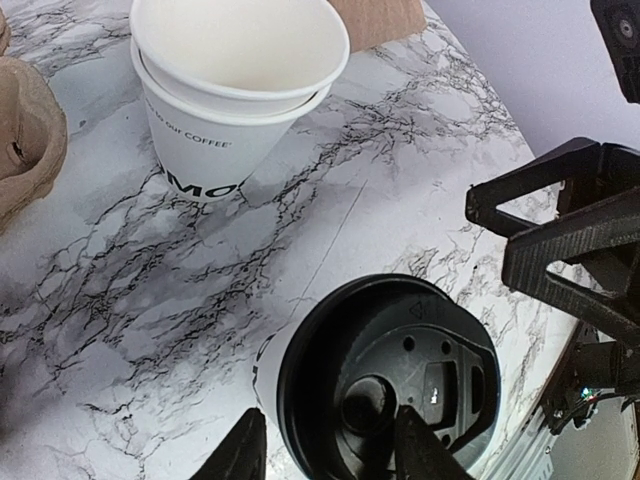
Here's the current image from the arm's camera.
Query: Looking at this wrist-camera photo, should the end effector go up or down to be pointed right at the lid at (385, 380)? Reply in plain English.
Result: In the wrist camera frame, the gripper points at the lid at (385, 380) by going up.
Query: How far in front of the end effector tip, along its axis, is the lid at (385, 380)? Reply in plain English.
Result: Moving straight along its axis, the tool tip reaches the level of the lid at (385, 380) after 0.8cm.
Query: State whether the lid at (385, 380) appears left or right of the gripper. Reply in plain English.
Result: To center on the lid at (385, 380), the arm must translate right.
